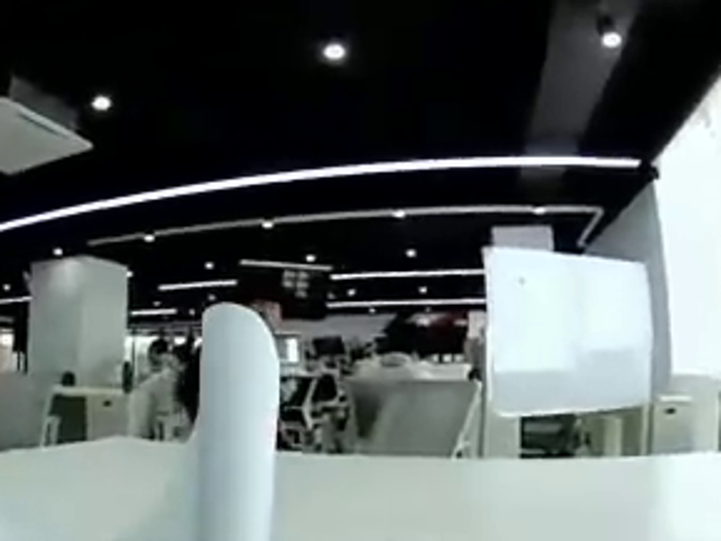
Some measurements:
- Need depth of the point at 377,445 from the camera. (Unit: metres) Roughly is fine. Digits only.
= 1.30
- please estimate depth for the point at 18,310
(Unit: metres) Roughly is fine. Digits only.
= 4.18
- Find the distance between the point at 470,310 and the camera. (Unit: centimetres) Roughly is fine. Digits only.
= 523
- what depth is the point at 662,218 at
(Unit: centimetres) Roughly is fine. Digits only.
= 408
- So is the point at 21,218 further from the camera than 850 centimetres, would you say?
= No
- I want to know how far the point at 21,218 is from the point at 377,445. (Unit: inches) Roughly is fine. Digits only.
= 176
